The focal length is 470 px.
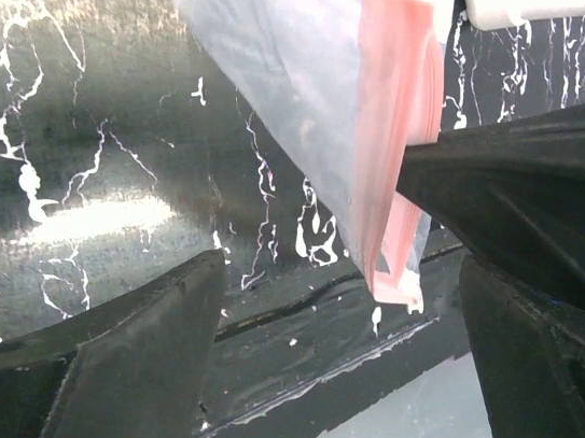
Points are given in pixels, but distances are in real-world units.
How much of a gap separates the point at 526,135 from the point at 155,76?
0.211m

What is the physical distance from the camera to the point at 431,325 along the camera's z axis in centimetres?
46.2

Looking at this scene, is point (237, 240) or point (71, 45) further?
point (237, 240)

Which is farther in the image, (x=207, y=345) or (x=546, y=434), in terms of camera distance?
(x=207, y=345)

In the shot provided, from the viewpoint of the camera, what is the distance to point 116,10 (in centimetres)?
25.0

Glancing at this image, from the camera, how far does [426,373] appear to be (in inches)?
18.56

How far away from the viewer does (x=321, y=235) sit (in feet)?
1.172

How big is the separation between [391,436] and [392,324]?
120mm

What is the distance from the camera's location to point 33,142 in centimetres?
24.1

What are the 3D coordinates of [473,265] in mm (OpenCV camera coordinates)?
(52, 13, 130)

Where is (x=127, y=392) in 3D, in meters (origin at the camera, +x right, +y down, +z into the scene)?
(-0.030, 0.032, 0.091)

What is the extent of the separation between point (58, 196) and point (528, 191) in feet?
0.741

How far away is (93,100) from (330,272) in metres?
0.207

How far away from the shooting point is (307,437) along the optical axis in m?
0.387

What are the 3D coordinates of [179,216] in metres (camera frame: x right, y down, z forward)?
(-0.067, -0.001, 0.290)

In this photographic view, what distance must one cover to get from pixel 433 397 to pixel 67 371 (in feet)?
1.586

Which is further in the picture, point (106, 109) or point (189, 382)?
point (106, 109)

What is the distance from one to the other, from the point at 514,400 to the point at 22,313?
0.243 m

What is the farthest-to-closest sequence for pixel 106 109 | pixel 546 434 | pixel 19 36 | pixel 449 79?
pixel 449 79, pixel 106 109, pixel 19 36, pixel 546 434

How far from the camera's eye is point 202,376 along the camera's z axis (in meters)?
0.135

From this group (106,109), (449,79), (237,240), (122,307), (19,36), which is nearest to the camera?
(122,307)

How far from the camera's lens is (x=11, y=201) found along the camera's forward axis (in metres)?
0.241

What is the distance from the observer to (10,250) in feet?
0.804
